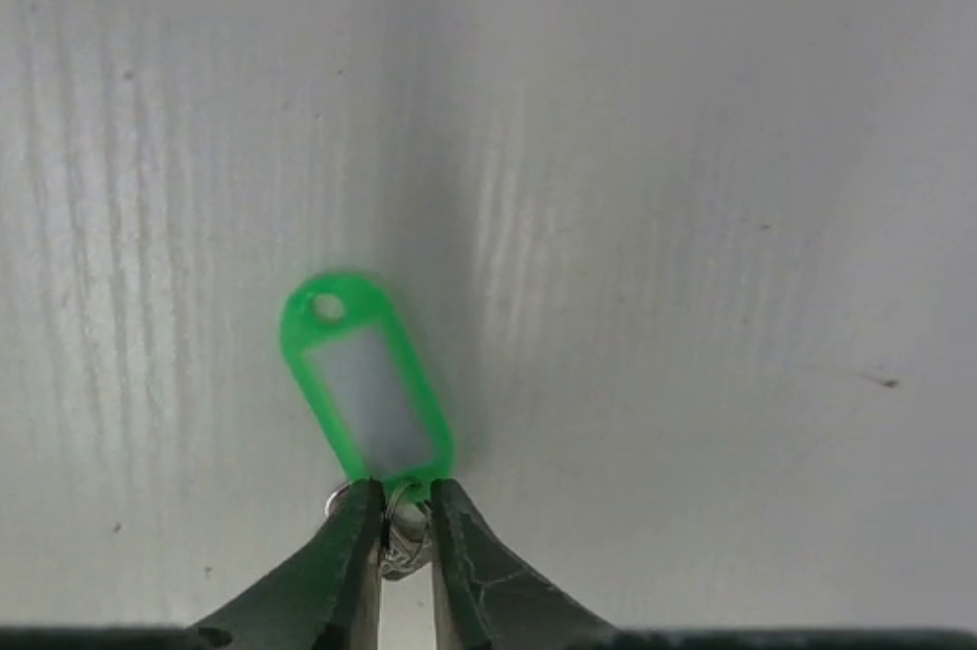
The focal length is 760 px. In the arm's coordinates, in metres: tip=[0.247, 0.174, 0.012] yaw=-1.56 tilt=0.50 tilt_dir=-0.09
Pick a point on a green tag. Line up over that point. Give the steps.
Green tag: at (349, 355)
Spot straight below the gripper: (406, 485)
Offset right in the image: about -0.011 m
Offset up in the image: about 0.027 m
Image right, in the arm's axes = (cos(yaw), sin(yaw)) = (cos(-1.56), sin(-1.56)) = (0.011, -1.000)
Image up, in the arm's axes = (-sin(yaw), cos(yaw)) = (1.000, 0.011)
Move = offset right * image right + offset up * image up = -0.011 * (0.011, -1.000) + 0.027 * (1.000, 0.011) = (0.027, 0.011) m
Goal = tip + move = (0.247, 0.174) + (0.027, 0.011) = (0.274, 0.185) m
Distance to move = sqrt(0.027^2 + 0.011^2) = 0.029 m
Already lined up (within 0.02 m)? 0.029 >= 0.02, so no
